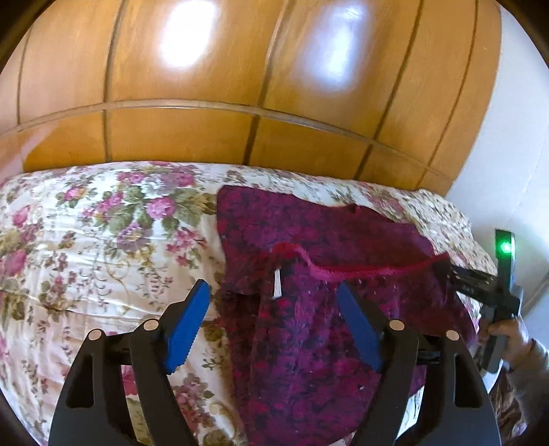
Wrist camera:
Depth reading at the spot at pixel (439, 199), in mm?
approximately 740 mm
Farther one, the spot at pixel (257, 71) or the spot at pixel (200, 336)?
the spot at pixel (257, 71)
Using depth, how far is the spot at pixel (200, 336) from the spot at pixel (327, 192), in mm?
approximately 413 mm
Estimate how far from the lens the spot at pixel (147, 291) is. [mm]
approximately 210 mm
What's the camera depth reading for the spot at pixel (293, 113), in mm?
approximately 489 mm
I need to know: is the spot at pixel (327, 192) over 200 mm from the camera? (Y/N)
Y
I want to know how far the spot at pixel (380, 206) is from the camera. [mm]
approximately 541 mm
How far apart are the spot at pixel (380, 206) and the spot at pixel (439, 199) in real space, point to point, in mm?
approximately 491 mm
